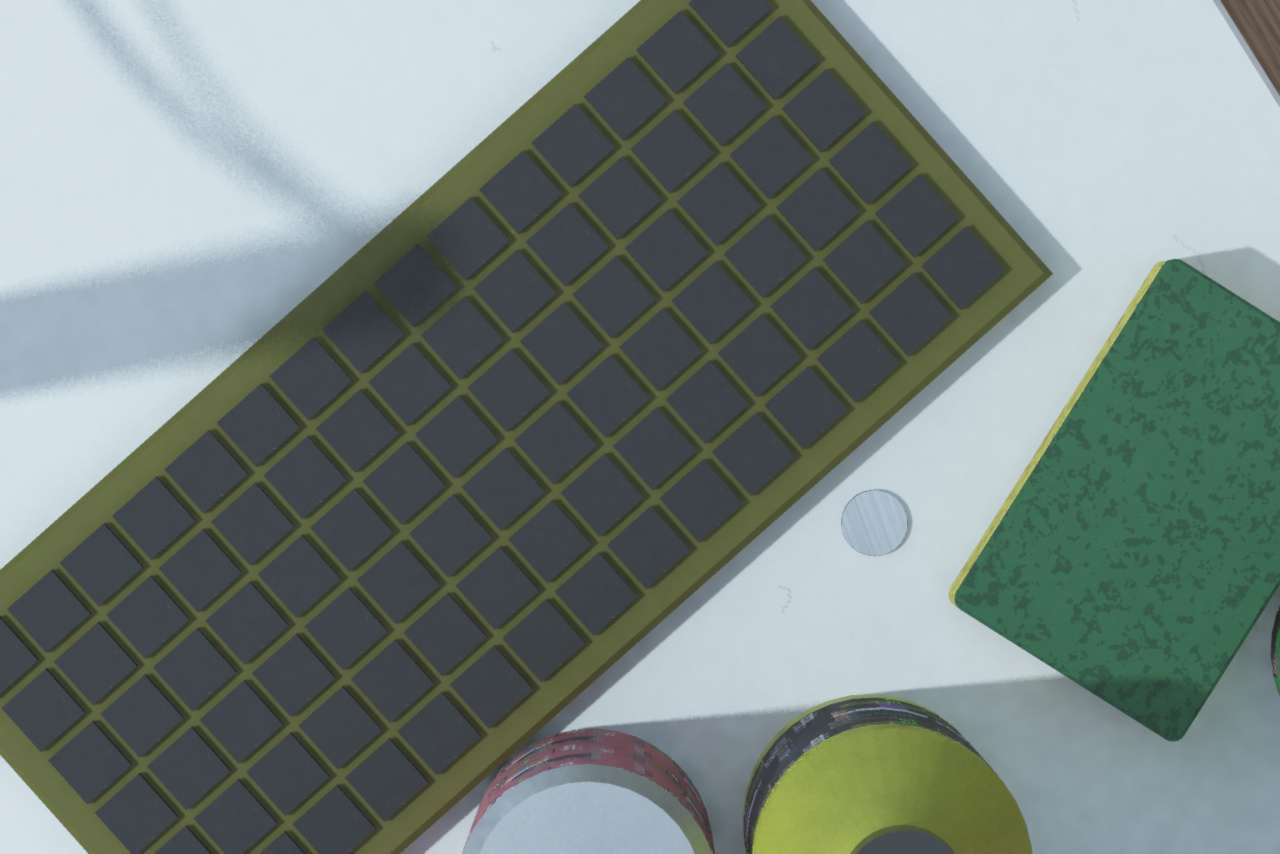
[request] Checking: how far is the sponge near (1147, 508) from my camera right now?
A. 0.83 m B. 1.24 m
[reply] B. 1.24 m
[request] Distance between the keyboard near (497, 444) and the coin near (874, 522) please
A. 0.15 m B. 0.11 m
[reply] B. 0.11 m
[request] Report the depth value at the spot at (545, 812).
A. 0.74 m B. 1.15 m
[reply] B. 1.15 m
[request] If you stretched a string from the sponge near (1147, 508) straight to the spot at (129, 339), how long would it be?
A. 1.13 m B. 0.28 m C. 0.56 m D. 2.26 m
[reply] B. 0.28 m
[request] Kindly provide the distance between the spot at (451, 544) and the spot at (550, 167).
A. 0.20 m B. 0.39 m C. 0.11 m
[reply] C. 0.11 m
